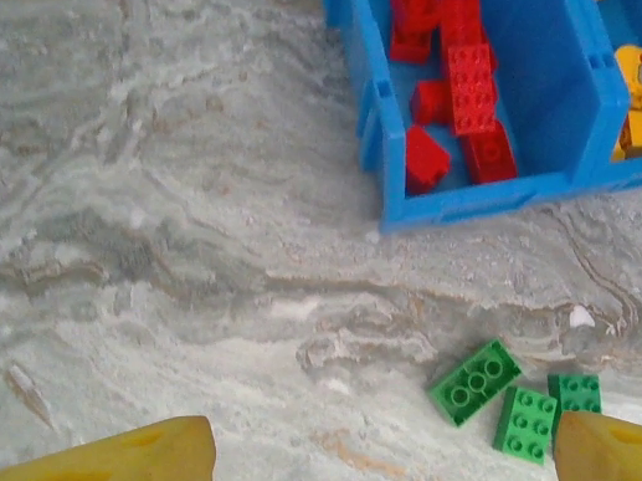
end effector tip to the small red rectangular plastic brick at (415, 5) distance:
14.9 inches
the red block at (487, 151) sideways correction:
right: 3.3 inches
wrist-cam end effector alignment to the red lego at (473, 92):
right: 2.7 inches / up: 1.1 inches
